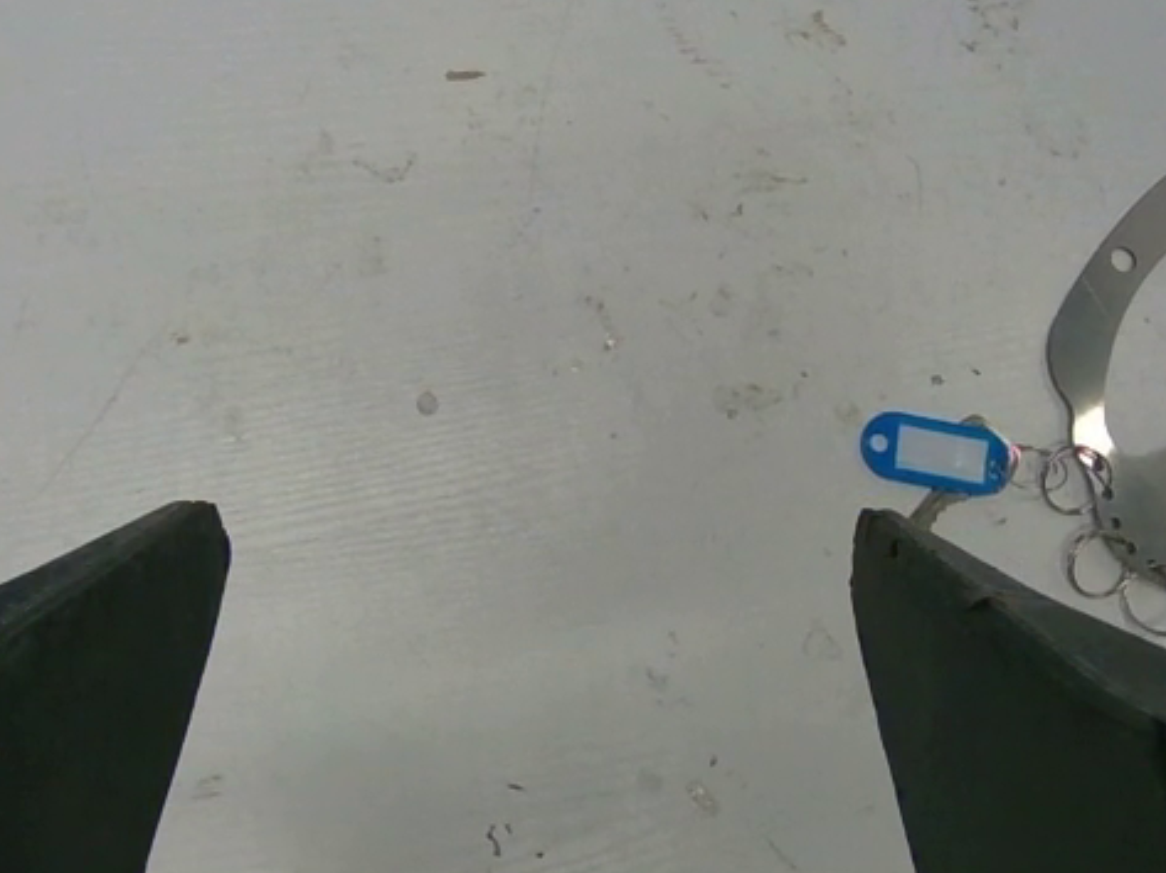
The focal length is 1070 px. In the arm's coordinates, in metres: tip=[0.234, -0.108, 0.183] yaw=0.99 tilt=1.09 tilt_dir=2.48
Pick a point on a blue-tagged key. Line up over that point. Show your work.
Blue-tagged key: pixel (940, 452)
Going straight down, the gripper lands at: (476, 577)
Offset right in the image ≈ 0.149 m
Offset up in the image ≈ 0.041 m
Image right, in the arm's axes = (cos(yaw), sin(yaw)) = (cos(0.99), sin(0.99)) = (0.549, 0.836)
Image up, in the arm's axes = (-sin(yaw), cos(yaw)) = (-0.836, 0.549)
Move = offset right · image right + offset up · image up = 0.149 · (0.549, 0.836) + 0.041 · (-0.836, 0.549) = (0.048, 0.147) m
Target = tip + move = (0.234, -0.108) + (0.048, 0.147) = (0.282, 0.039) m
Length of the move = √(0.048² + 0.147²) = 0.155 m
Already lined up (within 0.02 m)? 0.155 ≥ 0.02, so no
